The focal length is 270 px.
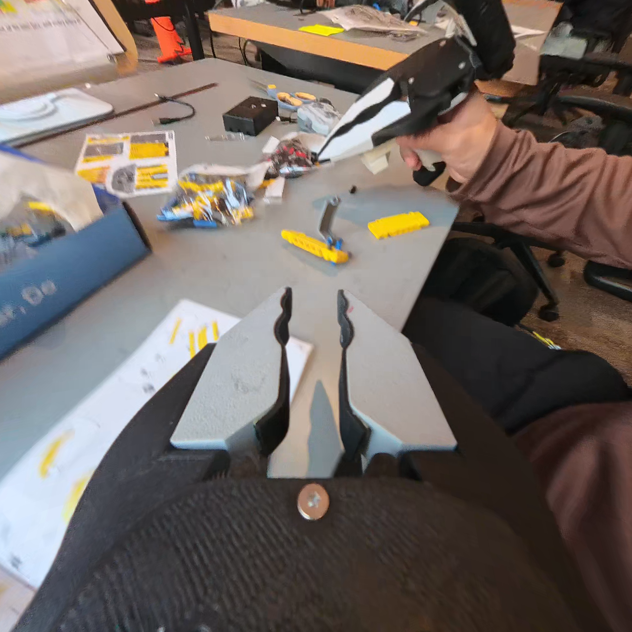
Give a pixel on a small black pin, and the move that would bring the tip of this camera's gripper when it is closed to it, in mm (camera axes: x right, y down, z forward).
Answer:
[352, 189], offset (50, -159, 211)

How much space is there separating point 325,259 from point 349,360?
0.620 ft

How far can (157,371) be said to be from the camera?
0.659 feet

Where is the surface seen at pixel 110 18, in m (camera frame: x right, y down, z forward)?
(-0.327, -0.473, 0.422)

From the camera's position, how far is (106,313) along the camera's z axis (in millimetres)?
231

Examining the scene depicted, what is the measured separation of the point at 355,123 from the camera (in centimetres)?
28.9

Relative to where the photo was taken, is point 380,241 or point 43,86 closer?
point 380,241

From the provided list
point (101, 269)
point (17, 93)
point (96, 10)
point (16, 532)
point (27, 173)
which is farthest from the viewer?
point (96, 10)

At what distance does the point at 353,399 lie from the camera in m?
0.074

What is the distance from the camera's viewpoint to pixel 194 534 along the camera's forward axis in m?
0.045

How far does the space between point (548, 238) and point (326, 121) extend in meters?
0.351

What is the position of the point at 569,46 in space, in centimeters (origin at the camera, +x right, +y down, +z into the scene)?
(142.4, -151.0, 148.8)

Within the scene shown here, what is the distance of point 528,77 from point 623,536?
636 millimetres

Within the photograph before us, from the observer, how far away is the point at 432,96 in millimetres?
242

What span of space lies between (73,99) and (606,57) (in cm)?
154.8

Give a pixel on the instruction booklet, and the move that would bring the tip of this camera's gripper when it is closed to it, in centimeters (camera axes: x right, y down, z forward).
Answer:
[137, 393], offset (-12.8, 7.0, 3.7)

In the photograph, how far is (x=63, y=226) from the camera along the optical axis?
9.11 inches

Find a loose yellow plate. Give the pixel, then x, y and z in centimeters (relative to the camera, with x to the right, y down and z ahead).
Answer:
[398,224], at (9.9, -11.0, 31.8)

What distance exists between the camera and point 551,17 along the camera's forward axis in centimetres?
90.1

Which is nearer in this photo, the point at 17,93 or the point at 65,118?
the point at 17,93
